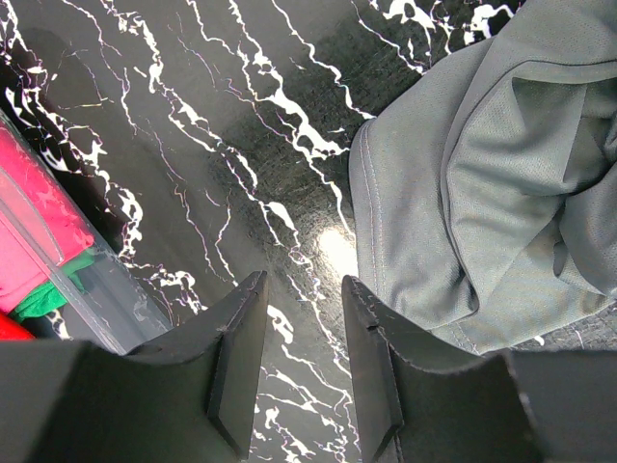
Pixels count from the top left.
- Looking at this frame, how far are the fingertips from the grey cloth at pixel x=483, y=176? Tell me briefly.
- The grey cloth at pixel x=483, y=176 is 13.3 centimeters away.
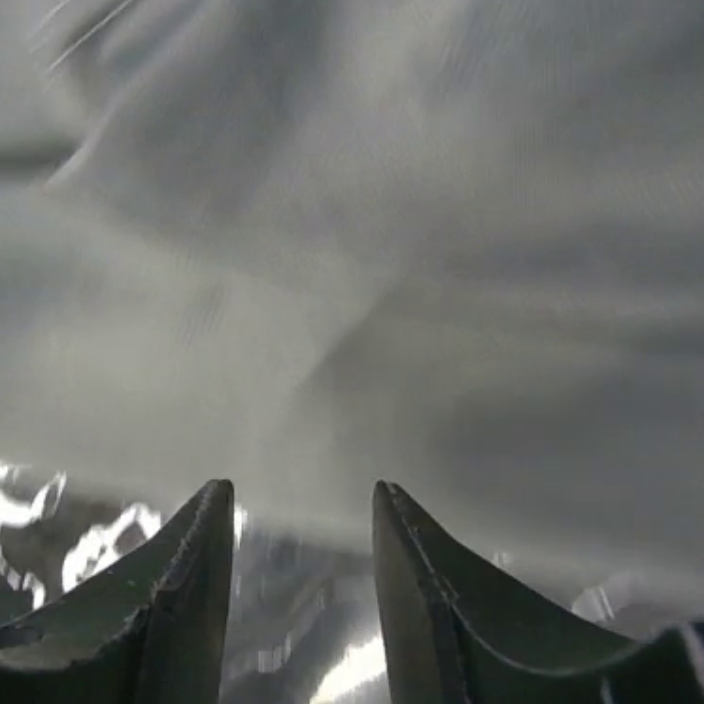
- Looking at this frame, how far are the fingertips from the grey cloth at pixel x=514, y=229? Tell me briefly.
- The grey cloth at pixel x=514, y=229 is 6.8 centimeters away.
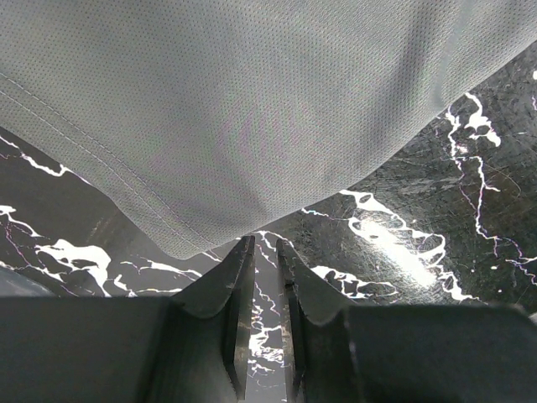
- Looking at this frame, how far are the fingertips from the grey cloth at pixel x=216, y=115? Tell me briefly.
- The grey cloth at pixel x=216, y=115 is 6.4 centimeters away.
